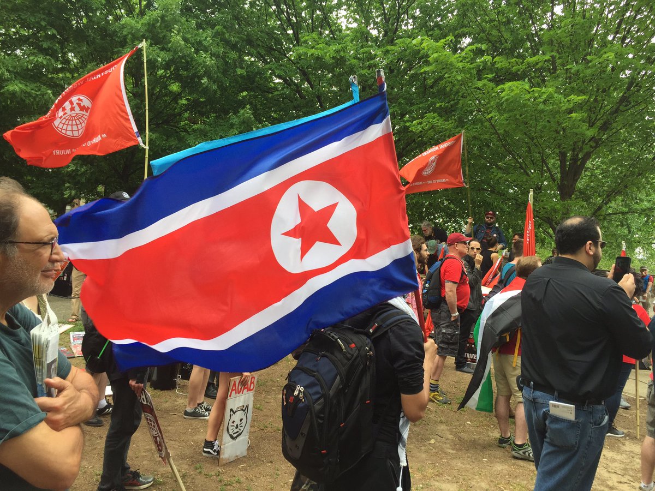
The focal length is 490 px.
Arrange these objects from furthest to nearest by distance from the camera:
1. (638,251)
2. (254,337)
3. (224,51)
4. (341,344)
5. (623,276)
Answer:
(638,251) > (224,51) > (623,276) > (254,337) > (341,344)

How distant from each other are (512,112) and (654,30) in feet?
11.1

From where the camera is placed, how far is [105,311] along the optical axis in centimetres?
273

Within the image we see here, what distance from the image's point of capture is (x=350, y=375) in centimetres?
212

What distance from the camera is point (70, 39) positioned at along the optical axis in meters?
13.6

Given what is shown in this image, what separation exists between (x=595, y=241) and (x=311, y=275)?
1927mm

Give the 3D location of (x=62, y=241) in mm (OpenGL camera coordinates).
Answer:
(-1574, 21, -2893)

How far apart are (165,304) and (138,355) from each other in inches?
12.1

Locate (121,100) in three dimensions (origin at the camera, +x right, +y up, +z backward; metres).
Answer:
(-2.88, 2.03, -6.82)

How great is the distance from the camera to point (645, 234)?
68.5 ft

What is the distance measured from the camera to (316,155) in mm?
2793

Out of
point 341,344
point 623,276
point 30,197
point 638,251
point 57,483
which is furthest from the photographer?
point 638,251

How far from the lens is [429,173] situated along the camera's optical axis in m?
10.4

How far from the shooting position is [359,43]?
14.3m

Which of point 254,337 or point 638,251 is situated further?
point 638,251

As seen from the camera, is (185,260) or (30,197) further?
(185,260)

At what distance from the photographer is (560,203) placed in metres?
11.2

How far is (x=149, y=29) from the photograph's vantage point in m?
12.5

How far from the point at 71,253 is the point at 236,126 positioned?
34.9ft

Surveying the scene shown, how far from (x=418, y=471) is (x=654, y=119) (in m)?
10.4

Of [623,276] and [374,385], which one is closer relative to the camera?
[374,385]

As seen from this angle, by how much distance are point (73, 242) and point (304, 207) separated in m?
1.36

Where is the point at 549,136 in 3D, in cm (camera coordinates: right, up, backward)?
(492, 242, -1080)
